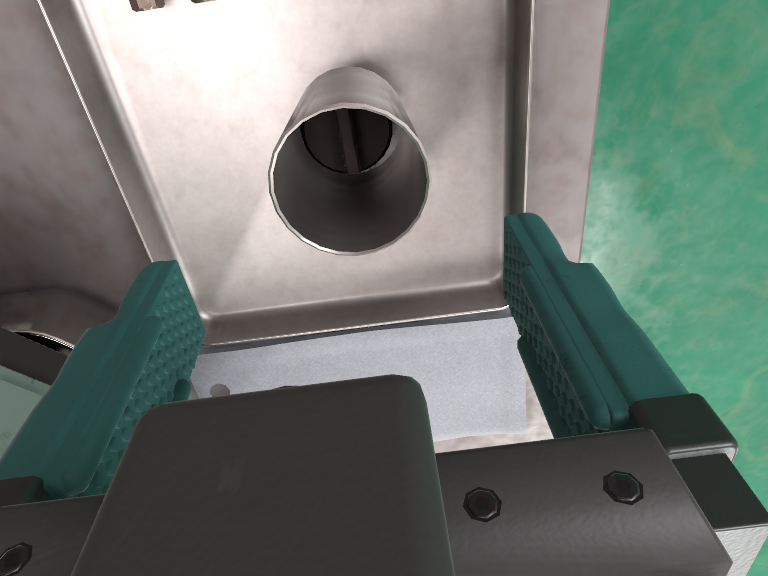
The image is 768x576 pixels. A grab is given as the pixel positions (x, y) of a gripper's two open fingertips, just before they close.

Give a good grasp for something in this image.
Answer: [[252, 155], [447, 164]]

